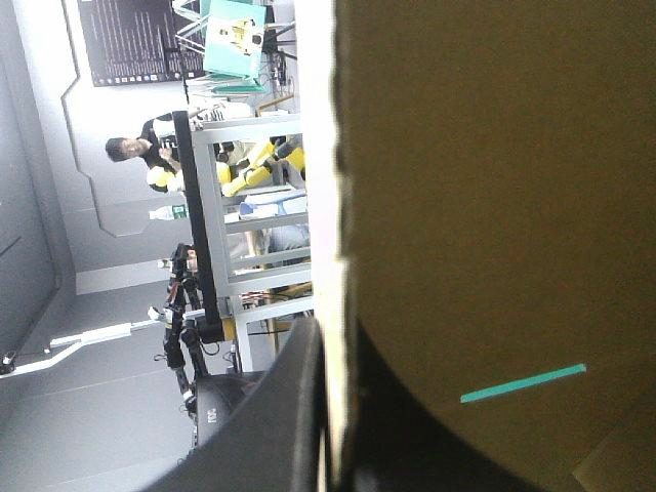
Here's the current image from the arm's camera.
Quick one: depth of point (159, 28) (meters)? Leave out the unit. 4.54
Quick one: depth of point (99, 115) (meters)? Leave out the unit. 4.74
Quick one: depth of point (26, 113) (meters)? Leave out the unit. 4.57
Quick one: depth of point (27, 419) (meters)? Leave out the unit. 3.51
